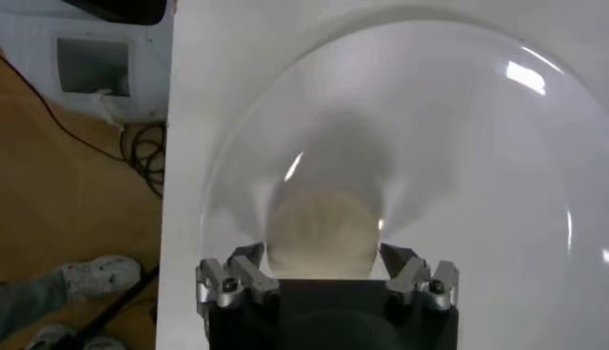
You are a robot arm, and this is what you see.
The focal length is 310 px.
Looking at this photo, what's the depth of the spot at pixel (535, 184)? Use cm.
23.6 cm.
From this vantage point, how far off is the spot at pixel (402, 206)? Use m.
0.240 m.
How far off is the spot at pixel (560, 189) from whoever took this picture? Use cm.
23.4 cm.
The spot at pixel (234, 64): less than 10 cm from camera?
No.
